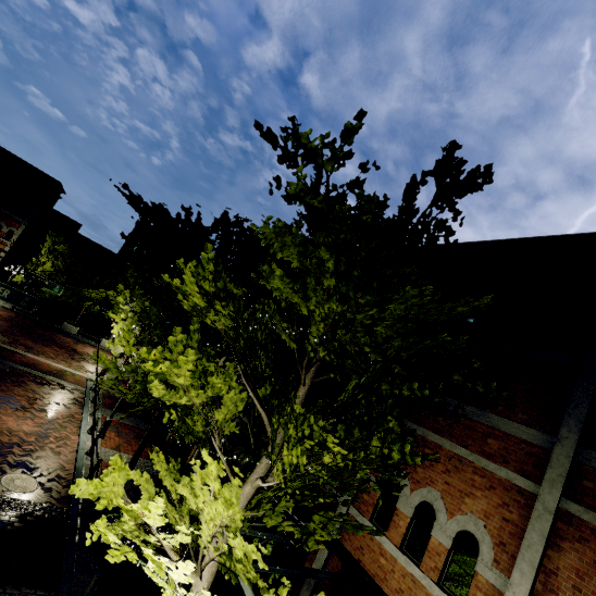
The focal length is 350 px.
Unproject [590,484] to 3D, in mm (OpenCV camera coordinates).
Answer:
(4787, 3050, 5537)

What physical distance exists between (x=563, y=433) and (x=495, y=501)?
1.80 metres

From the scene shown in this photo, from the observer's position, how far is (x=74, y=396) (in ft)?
63.7

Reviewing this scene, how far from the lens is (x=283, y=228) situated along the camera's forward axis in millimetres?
5143

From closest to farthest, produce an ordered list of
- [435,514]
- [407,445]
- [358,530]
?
[358,530] < [407,445] < [435,514]

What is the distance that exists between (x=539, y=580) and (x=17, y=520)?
11.9 meters

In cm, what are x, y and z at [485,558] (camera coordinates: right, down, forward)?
(337, 466, 611)

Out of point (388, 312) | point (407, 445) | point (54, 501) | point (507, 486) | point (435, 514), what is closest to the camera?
point (407, 445)

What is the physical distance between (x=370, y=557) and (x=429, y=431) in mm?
3090

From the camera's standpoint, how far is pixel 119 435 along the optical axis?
17.0 meters

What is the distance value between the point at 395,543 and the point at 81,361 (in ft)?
87.1

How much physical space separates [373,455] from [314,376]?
1785 mm

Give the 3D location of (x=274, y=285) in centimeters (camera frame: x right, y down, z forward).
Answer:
(-37, -20, 564)

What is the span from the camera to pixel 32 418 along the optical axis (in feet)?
48.7

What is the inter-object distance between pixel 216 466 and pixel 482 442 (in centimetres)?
549

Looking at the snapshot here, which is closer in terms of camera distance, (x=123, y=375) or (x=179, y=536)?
(x=179, y=536)

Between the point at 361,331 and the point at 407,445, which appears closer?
the point at 407,445

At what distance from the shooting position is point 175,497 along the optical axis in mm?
5778

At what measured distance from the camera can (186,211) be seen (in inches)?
462

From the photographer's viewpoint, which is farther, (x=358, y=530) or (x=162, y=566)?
(x=162, y=566)

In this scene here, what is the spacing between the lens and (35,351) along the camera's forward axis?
23556mm

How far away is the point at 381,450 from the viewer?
428 centimetres

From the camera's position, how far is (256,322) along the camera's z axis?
5583 millimetres
